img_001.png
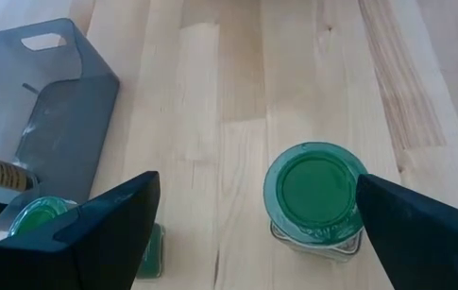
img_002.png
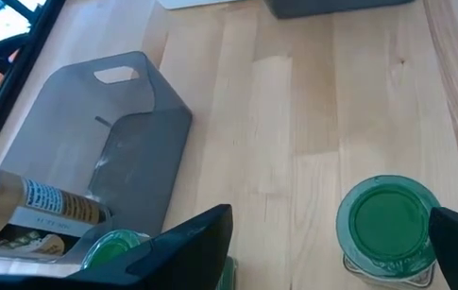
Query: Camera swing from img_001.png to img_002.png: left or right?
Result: Left.
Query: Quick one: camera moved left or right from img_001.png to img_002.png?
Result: Left.
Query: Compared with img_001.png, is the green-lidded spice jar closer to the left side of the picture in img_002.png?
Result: No.
